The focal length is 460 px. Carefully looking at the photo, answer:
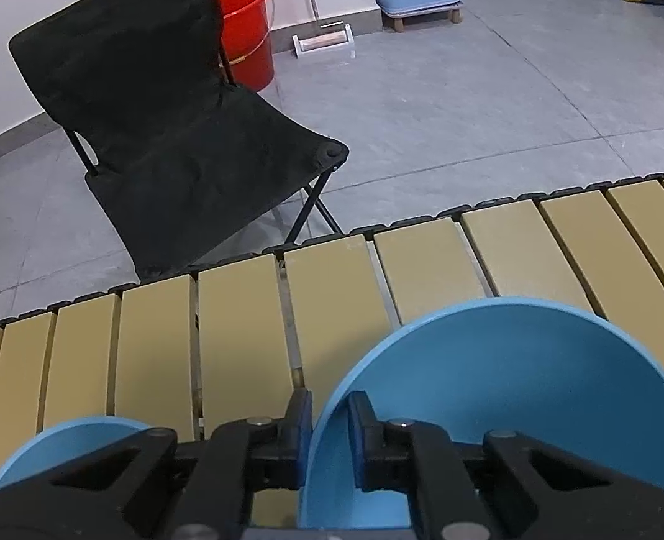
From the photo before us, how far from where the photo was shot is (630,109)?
1.096 m

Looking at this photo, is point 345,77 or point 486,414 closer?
point 486,414

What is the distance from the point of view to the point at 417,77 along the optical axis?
50.37 inches

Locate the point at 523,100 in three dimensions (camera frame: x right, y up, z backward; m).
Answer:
(0.534, 0.477, -1.158)

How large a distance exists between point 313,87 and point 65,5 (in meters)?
0.905

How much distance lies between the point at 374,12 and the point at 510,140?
0.741 m

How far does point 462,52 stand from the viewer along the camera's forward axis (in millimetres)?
1345

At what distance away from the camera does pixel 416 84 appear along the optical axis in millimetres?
1260

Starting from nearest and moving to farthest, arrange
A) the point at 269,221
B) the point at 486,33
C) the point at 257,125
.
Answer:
the point at 257,125, the point at 269,221, the point at 486,33

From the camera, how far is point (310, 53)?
143.4 centimetres

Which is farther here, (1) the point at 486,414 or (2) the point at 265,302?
(2) the point at 265,302

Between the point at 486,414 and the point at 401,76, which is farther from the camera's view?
the point at 401,76

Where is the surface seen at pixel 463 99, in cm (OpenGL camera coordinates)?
(36.3, 47.4, -118.9)

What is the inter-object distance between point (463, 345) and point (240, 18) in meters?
1.227

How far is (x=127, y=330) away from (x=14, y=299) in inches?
40.22

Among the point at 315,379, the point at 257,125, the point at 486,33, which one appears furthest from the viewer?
the point at 486,33

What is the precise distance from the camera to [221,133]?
2.625 ft

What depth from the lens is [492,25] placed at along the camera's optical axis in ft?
4.759

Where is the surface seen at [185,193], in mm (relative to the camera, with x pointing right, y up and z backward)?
(-248, 131, -751)

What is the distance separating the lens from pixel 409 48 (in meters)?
1.392

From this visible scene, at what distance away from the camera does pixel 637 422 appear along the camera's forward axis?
0.149m

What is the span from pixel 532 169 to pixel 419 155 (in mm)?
273

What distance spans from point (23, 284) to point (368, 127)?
1.016 m
